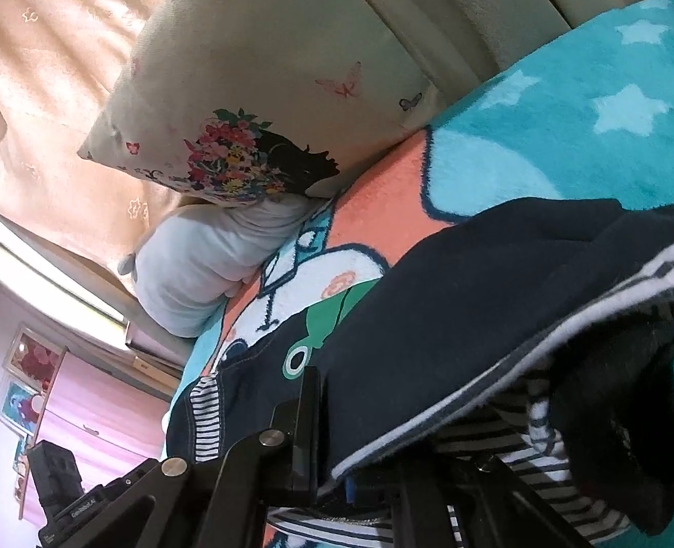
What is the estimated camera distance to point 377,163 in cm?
31.6

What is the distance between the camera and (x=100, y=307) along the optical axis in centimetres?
122.7

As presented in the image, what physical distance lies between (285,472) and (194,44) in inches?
10.97

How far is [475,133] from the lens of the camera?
0.212 m

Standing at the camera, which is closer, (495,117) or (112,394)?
(495,117)

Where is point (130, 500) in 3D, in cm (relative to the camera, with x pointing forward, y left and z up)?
(4.5, 4.6, -5.0)

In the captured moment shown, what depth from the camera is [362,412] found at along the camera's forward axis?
0.078 meters

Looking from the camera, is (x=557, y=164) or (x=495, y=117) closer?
(x=557, y=164)

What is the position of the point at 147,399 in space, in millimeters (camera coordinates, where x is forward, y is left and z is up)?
(1490, 1100, -724)

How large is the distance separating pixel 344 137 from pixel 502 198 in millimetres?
169

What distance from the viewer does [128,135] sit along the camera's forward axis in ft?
0.859

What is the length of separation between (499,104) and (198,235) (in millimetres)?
393

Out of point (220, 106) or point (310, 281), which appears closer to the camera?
point (220, 106)

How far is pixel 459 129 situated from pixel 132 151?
333mm

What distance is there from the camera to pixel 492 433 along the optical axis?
0.096 meters

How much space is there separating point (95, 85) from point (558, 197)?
0.598 meters

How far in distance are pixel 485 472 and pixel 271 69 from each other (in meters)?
0.277

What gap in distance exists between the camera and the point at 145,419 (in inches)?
56.07

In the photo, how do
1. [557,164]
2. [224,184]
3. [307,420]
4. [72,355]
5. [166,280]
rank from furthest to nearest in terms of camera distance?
[72,355] → [166,280] → [224,184] → [557,164] → [307,420]

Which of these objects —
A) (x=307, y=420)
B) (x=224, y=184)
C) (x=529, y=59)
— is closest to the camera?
(x=307, y=420)

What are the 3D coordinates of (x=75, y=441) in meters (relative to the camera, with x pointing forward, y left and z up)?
(1.084, 1.419, -0.899)

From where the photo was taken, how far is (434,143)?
0.816 ft

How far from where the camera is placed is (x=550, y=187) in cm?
14.0
